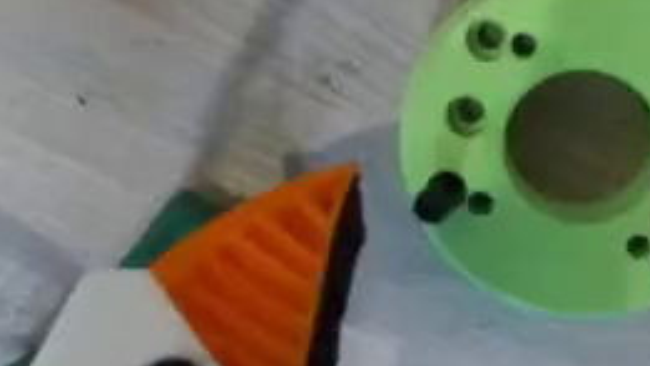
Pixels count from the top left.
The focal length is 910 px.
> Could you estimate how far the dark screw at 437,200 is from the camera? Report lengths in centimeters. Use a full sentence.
The distance from the camera to the dark screw at 437,200 is 22.3cm.
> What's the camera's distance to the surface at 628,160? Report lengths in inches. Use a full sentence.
In camera coordinates, the surface at 628,160 has a depth of 9.1in.
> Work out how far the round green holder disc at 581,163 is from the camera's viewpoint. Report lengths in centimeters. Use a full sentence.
The round green holder disc at 581,163 is at a depth of 23.3cm.
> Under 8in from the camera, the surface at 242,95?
nope
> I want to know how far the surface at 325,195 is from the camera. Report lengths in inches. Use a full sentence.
The distance from the camera to the surface at 325,195 is 7.6in.
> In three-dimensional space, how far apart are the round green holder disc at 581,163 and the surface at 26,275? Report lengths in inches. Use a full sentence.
The 3D distance between the round green holder disc at 581,163 and the surface at 26,275 comes to 6.4in.
